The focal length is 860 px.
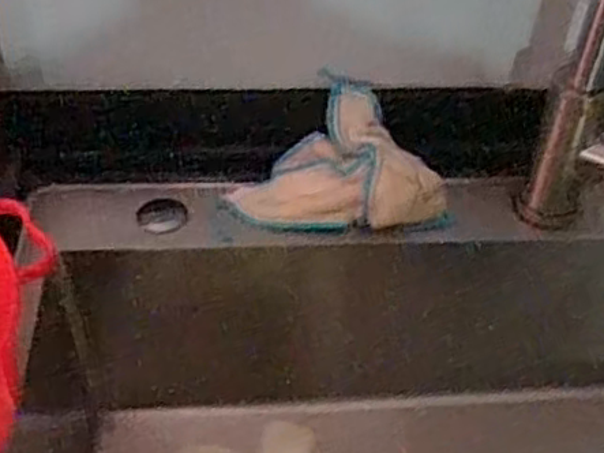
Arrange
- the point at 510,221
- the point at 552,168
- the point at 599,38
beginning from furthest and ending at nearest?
the point at 510,221, the point at 552,168, the point at 599,38

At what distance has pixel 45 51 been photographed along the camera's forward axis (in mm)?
641

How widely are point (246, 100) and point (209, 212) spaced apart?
0.101 m

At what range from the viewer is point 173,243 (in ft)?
2.080

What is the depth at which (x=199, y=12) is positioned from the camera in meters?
0.654

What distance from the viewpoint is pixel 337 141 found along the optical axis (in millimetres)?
659

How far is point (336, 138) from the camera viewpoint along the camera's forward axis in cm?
65.8

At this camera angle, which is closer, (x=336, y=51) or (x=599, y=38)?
(x=599, y=38)

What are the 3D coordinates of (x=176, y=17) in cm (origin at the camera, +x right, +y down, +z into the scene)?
(-9.5, -15.8, 65.4)

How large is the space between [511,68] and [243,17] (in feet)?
0.688

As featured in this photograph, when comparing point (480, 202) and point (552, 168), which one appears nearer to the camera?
point (552, 168)

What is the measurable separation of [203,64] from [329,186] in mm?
141

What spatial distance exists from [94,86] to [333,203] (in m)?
0.205

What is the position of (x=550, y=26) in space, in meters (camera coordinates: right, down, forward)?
(0.184, -0.149, 0.635)

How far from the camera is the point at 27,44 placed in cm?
63.4

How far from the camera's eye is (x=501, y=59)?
65.5cm

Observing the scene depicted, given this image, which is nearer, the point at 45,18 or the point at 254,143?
the point at 45,18

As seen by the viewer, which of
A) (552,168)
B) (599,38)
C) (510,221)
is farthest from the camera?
(510,221)

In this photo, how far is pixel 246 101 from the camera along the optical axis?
0.683 meters

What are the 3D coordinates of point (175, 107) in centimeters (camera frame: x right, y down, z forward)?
(-10.0, -9.4, 68.2)

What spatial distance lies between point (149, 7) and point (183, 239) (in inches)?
6.95

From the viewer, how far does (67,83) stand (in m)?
0.655

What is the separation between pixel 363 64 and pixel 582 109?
16.8 centimetres
